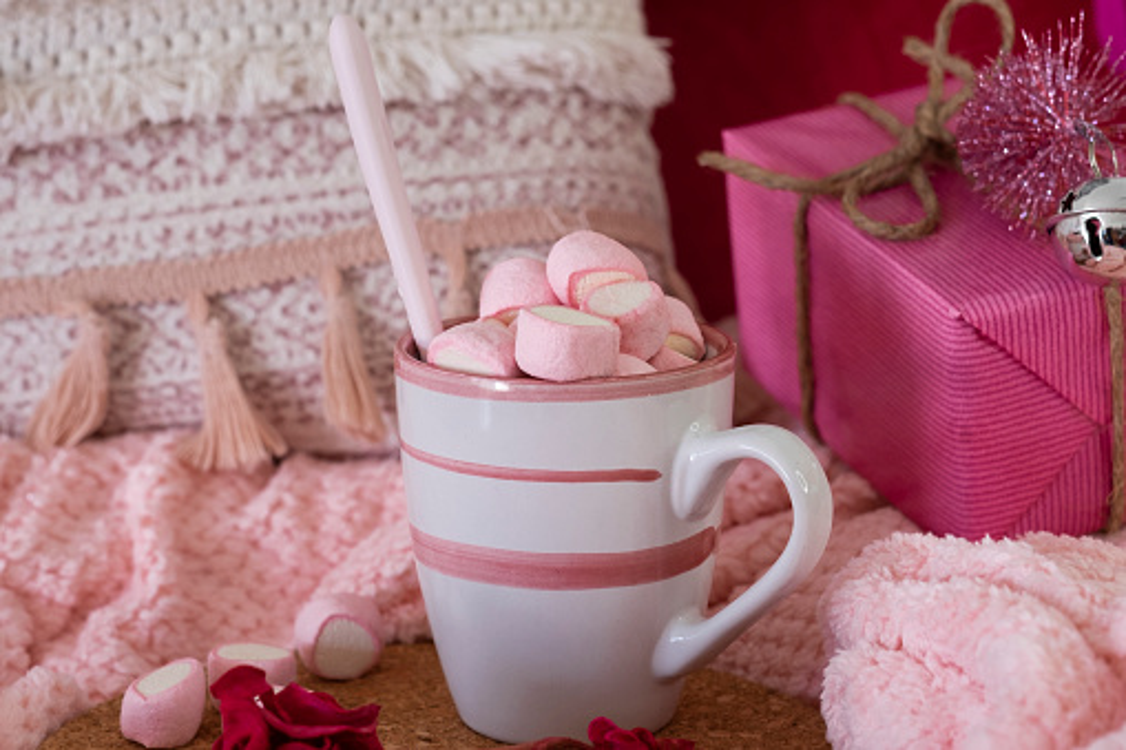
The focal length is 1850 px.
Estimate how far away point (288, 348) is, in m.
0.690
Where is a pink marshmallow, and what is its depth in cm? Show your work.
Position in the image: (565, 344)
Endpoints: (516, 337), (616, 352)
Apparent span = √((616 − 516)² + (352 − 337)²) = 101 px
Real span ≈ 2.6 cm
Depth = focal length × real span ÷ apparent span = 1850 × 2.6 ÷ 101 = 47.6 cm
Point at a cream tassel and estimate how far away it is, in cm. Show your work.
Position in the image: (224, 405)
Endpoints: (197, 293), (240, 467)
Apparent span = √((240 − 197)² + (467 − 293)²) = 179 px
Real span ≈ 6.6 cm
Depth = focal length × real span ÷ apparent span = 1850 × 6.6 ÷ 179 = 68.2 cm
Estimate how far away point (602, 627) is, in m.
0.508
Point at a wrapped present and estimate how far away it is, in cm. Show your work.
Position in the image: (928, 337)
Endpoints: (733, 133), (1100, 523)
Apparent span = √((1100 − 733)² + (523 − 133)²) = 536 px
Real span ≈ 16.7 cm
Depth = focal length × real span ÷ apparent span = 1850 × 16.7 ÷ 536 = 57.6 cm
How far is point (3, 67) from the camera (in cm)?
67.2
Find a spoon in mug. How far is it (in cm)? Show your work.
Position in the image: (383, 175)
Endpoints: (339, 16), (423, 357)
Apparent span = √((423 − 339)² + (357 − 16)²) = 351 px
Real span ≈ 9.9 cm
Depth = focal length × real span ÷ apparent span = 1850 × 9.9 ÷ 351 = 52.2 cm
